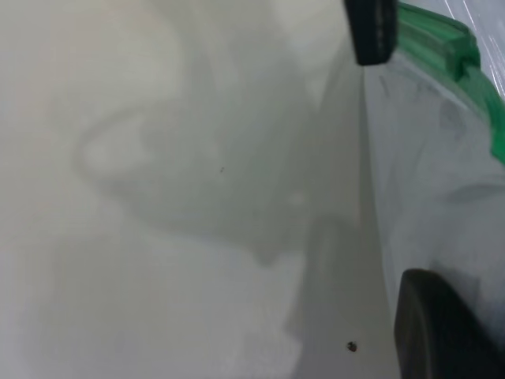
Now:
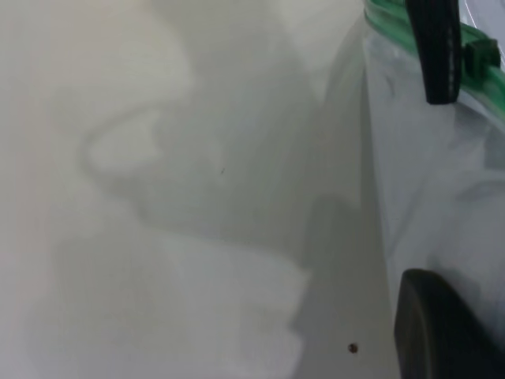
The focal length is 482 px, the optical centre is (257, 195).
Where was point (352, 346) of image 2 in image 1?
[351, 344]
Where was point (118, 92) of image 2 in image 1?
[115, 93]
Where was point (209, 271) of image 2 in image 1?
[208, 271]
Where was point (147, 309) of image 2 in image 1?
[145, 310]
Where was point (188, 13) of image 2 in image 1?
[185, 13]
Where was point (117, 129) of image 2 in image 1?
[115, 131]
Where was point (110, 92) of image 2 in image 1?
[106, 93]
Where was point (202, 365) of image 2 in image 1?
[201, 365]
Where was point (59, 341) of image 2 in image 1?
[58, 343]
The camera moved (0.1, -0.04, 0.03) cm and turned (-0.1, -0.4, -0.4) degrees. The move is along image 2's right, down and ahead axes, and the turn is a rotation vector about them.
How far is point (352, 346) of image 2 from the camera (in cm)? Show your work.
Match in image 1: (351, 344)
Lens distortion: small
With the camera's turn undone = (351, 344) rotated by (0.1, 0.4, 0.4) degrees = (353, 344)
Shift in y = 344 - 346 = -2 px, too small to triangulate
Depth by eye: about 24.8 cm
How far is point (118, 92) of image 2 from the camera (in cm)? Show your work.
Match in image 1: (115, 93)
Lens distortion: small
With the camera's turn undone = (115, 93) rotated by (0.1, 0.4, 0.4) degrees = (119, 91)
Shift in x = 119 - 118 = 1 px, too small to triangulate
Depth by eye: about 31.2 cm
